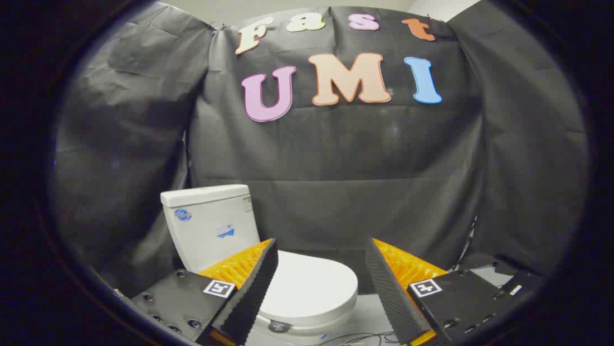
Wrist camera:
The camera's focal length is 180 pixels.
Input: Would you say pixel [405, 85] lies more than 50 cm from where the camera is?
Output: Yes
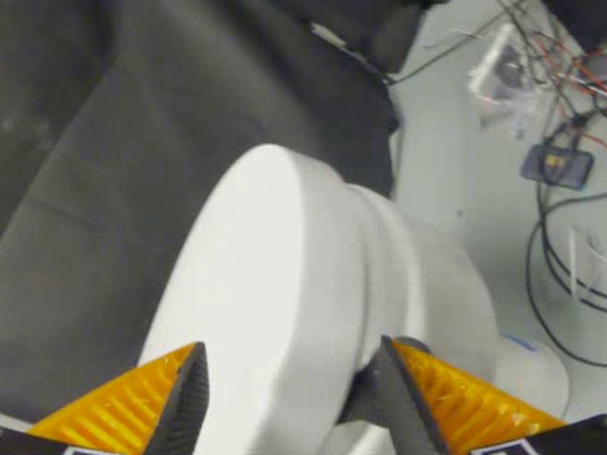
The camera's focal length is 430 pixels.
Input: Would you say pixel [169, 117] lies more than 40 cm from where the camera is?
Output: Yes
